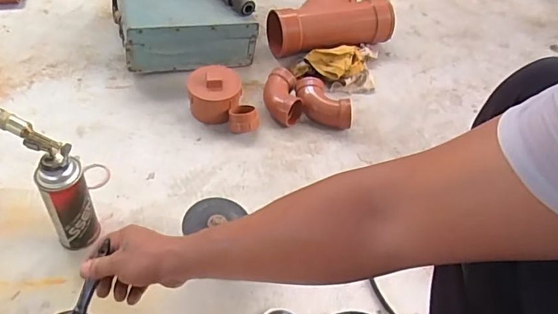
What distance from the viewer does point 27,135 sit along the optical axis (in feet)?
1.871

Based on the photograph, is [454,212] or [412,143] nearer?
[454,212]

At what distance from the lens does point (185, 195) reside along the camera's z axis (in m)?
0.801

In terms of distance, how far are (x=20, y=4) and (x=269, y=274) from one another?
3.632ft

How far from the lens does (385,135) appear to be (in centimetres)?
93.9

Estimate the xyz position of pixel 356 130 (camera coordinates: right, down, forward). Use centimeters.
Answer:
(15.3, -5.5, 93.7)

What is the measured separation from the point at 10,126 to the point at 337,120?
1.937ft

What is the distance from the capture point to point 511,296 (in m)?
0.449

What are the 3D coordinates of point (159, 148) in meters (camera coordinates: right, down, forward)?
(-0.234, -0.017, 0.864)

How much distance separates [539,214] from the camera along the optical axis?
1.011 ft

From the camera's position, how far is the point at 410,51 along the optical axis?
110.2 centimetres

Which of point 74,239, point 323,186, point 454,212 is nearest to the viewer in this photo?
point 454,212

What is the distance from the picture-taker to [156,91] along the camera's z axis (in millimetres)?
973

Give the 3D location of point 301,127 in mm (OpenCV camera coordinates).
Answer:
(43, -62, 927)

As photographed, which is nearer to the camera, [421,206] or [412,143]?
[421,206]

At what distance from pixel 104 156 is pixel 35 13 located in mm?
575

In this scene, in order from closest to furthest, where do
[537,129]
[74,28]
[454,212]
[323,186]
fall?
[537,129] → [454,212] → [323,186] → [74,28]

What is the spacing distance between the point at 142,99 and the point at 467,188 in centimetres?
77.8

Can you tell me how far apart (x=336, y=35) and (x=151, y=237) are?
28.14 inches

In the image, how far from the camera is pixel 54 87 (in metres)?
0.950

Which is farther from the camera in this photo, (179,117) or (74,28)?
(74,28)

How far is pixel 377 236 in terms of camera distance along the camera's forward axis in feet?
1.308

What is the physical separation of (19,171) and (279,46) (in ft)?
1.992
